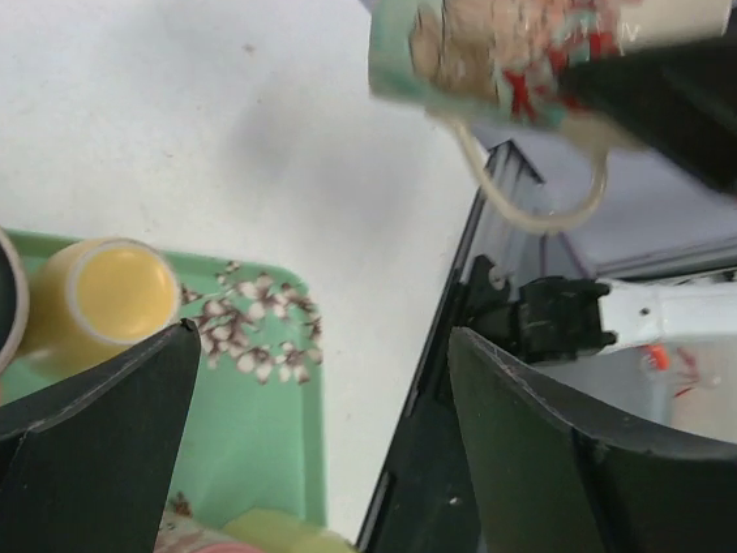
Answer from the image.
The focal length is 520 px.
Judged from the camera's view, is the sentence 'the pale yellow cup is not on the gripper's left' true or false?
false
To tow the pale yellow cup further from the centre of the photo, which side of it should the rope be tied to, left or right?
left
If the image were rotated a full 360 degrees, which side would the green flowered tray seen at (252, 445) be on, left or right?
left
